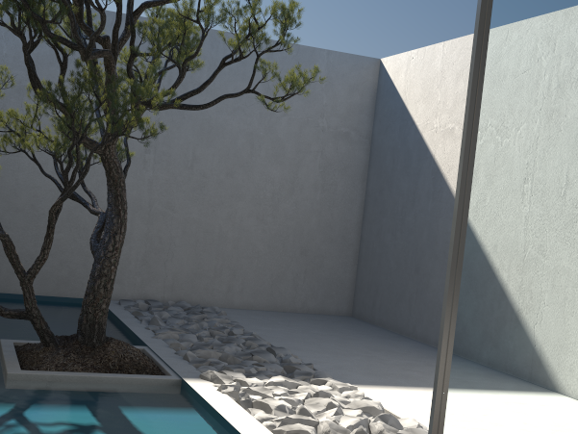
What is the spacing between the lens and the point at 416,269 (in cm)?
796

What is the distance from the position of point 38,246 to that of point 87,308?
2997 millimetres

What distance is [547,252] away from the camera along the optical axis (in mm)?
2842

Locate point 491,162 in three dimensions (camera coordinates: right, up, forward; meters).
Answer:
(0.65, 0.17, 2.75)

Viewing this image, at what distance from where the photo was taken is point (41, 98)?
4.52 metres

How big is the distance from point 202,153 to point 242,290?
4.75 ft

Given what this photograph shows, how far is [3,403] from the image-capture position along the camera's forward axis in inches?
164

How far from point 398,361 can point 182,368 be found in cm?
195

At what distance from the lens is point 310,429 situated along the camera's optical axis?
4.10 metres

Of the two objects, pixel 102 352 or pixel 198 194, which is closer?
pixel 102 352

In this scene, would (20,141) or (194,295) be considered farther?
(194,295)

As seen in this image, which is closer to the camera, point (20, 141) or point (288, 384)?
point (288, 384)

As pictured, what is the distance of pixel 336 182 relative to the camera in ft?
29.4

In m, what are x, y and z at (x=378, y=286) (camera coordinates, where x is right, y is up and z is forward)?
(0.90, -0.70, 8.62)

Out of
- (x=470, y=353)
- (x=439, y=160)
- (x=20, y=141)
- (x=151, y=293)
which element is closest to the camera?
(x=470, y=353)

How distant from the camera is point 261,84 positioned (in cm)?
862

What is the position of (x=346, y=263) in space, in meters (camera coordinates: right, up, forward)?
(0.61, -0.49, 9.07)

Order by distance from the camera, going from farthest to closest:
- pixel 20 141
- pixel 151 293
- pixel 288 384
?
pixel 151 293 → pixel 20 141 → pixel 288 384

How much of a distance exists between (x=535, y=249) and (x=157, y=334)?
13.5ft

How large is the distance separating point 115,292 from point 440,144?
3.38 metres

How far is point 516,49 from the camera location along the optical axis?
2760mm

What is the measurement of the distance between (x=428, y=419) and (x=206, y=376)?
132 cm

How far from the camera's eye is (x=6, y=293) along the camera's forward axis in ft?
25.6
